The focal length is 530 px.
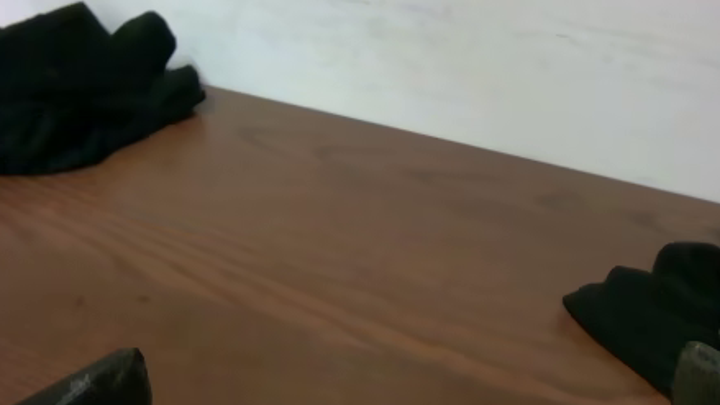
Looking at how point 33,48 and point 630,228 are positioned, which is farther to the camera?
point 33,48

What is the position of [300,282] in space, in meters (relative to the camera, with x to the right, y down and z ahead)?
(-0.041, 0.058, 0.391)

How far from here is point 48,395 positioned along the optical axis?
0.258 feet

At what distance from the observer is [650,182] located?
1.877 ft

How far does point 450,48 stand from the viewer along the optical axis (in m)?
0.59

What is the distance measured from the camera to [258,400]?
302 mm

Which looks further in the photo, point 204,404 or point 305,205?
point 305,205

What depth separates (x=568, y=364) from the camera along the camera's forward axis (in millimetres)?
337

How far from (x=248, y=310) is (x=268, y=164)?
0.698 ft

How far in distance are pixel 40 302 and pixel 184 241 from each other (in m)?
0.10

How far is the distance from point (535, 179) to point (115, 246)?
406 mm

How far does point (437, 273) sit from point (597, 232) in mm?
181

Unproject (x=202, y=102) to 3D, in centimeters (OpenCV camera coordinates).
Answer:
(-19.1, -12.3, 66.8)

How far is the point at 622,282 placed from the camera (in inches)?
14.77

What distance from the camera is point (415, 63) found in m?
0.61

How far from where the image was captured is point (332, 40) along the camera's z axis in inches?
24.99

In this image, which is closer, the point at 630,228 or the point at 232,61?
the point at 630,228

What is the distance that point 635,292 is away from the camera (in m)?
0.37

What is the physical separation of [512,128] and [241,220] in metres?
0.33

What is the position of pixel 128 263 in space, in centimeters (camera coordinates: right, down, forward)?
(-16.4, 4.3, 39.6)

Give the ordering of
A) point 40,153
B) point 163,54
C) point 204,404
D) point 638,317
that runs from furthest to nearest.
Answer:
point 163,54 > point 40,153 > point 638,317 > point 204,404

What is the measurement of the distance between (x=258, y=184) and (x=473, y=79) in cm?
26.9

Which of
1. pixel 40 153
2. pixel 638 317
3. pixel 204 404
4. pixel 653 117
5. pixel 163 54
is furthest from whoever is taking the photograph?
pixel 163 54
